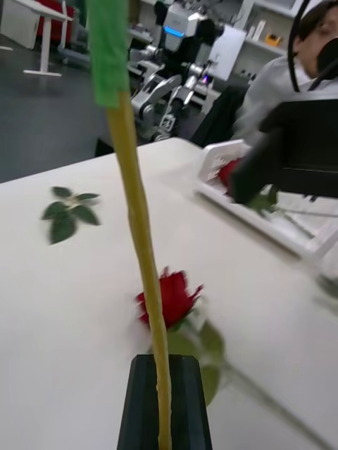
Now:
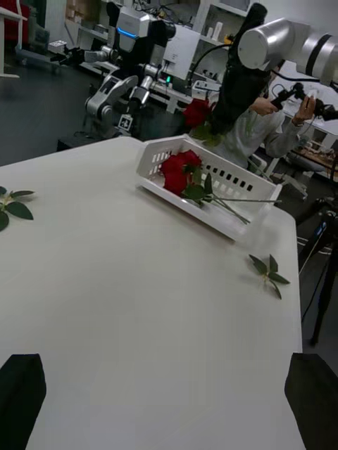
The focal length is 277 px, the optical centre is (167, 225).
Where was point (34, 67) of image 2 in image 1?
[74, 66]
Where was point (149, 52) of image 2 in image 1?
[195, 51]
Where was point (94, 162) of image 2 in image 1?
[151, 165]
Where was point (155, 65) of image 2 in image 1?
[201, 65]
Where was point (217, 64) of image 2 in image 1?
[255, 64]
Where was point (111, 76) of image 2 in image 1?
[155, 75]
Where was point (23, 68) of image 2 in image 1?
[64, 67]
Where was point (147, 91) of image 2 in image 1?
[191, 91]
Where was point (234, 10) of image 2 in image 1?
[278, 9]
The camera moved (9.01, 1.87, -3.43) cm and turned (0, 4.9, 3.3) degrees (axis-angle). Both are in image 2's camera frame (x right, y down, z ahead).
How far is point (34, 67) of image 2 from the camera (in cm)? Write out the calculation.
In image 1: (74, 66)
Lens distortion: small
Corrected for the turn = (74, 66) rotated by (0, -4.9, -3.3) degrees = (37, 67)
Shift in x = 37 - 34 = 3 px, too small to triangulate
Depth ≈ 485.5 cm
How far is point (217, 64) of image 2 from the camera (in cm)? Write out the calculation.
In image 1: (255, 64)
Lens distortion: small
Corrected for the turn = (255, 64) rotated by (0, -4.9, -3.3) degrees = (220, 63)
Shift in x = 220 - 217 = 3 px, too small to triangulate
Depth ≈ 521.0 cm
